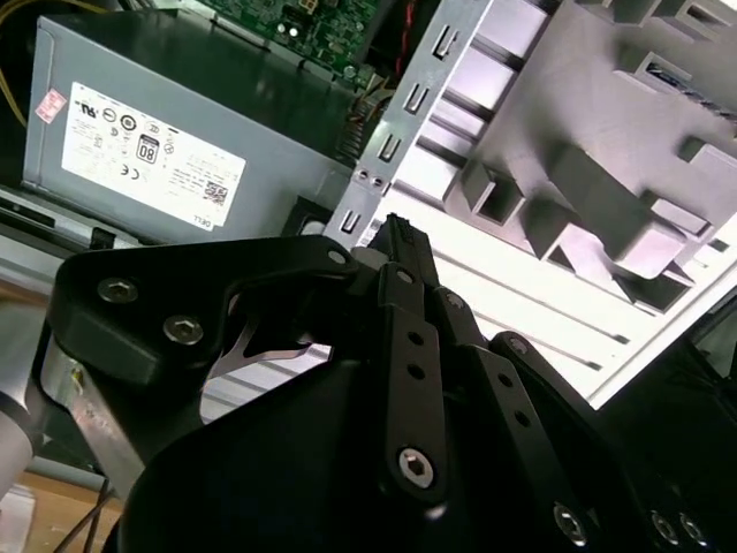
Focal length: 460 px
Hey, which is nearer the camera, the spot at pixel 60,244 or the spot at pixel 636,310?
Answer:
The spot at pixel 60,244
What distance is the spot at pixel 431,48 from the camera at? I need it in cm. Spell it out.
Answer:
Seventeen centimetres
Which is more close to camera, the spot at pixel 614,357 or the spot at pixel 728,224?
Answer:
The spot at pixel 728,224
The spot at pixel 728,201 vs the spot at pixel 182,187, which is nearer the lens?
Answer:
The spot at pixel 182,187
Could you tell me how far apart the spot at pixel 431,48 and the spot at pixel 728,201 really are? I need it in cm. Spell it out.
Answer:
Thirty-three centimetres
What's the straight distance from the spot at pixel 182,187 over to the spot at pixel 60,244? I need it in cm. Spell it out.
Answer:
Seven centimetres
